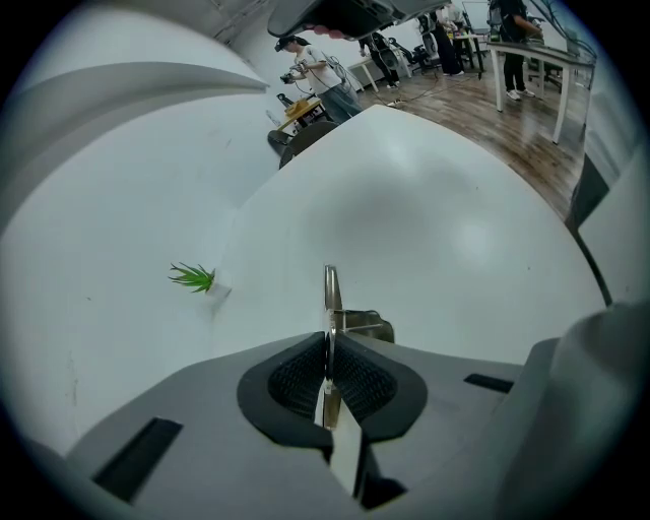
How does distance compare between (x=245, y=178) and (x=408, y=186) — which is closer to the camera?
(x=408, y=186)

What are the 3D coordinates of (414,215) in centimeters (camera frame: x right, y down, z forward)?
(10.1, -4.8, 15.7)

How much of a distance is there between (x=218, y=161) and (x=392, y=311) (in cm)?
84.6

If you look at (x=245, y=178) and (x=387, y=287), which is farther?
(x=245, y=178)

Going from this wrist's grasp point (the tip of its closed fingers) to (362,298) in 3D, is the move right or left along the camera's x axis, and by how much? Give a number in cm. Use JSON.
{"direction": "right", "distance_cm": 3.0}

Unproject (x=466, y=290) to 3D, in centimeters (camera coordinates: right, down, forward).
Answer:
(12.0, 2.8, 10.2)

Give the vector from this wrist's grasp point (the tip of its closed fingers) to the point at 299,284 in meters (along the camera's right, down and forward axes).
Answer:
(-0.044, -0.017, 0.098)

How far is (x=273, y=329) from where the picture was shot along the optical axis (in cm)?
19.9

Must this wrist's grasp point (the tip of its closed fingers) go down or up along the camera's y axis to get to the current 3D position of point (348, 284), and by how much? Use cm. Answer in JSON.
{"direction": "up", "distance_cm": 2.4}

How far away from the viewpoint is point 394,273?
145 millimetres

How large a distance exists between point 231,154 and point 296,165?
1.779ft

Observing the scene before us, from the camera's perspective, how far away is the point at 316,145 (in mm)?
402

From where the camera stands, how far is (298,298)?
0.199 metres

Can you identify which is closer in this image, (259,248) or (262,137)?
(259,248)

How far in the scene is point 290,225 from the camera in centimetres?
27.9

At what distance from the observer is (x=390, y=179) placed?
0.646ft

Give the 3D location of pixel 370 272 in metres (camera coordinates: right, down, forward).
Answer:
(0.048, 0.015, 0.160)

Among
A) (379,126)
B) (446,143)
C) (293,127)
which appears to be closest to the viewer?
(446,143)

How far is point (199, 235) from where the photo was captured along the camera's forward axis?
0.383 m

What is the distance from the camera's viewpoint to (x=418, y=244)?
0.143 meters

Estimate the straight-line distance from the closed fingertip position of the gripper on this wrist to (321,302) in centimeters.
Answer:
7.0

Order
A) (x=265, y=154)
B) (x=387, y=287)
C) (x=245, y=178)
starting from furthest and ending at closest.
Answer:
(x=265, y=154)
(x=245, y=178)
(x=387, y=287)

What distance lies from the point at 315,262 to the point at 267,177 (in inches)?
37.27

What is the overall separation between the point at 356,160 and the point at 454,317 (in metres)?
0.285

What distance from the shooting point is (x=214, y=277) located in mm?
284

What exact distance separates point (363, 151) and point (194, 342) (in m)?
0.549

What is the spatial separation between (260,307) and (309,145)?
123.0cm
